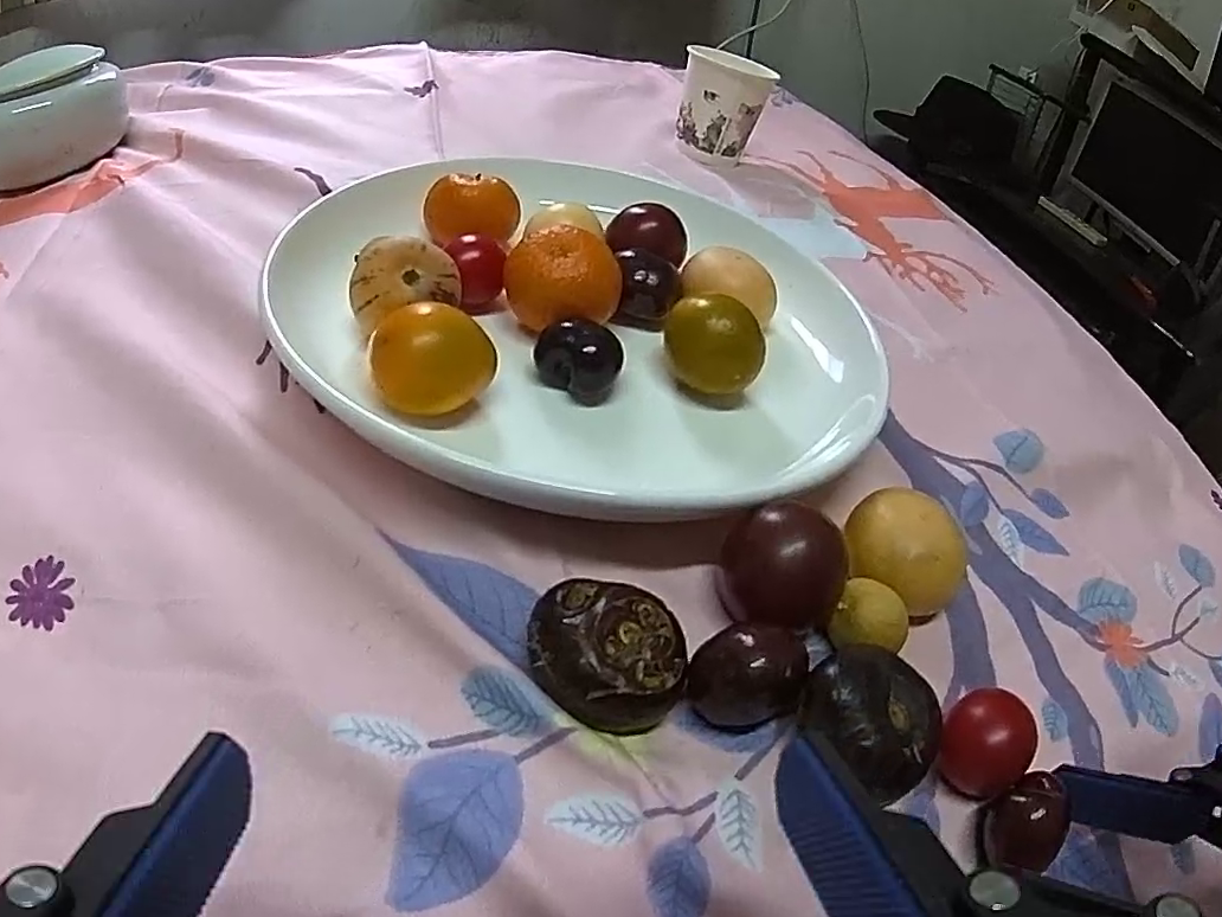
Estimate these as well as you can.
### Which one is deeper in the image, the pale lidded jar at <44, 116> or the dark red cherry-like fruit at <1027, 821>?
pale lidded jar

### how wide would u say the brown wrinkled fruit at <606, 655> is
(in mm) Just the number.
42

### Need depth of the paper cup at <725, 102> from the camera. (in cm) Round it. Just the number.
44

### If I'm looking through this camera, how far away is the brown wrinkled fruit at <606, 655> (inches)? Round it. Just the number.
7

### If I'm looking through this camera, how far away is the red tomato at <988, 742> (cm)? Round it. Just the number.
17

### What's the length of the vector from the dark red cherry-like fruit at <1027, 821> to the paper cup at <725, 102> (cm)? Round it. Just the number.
48

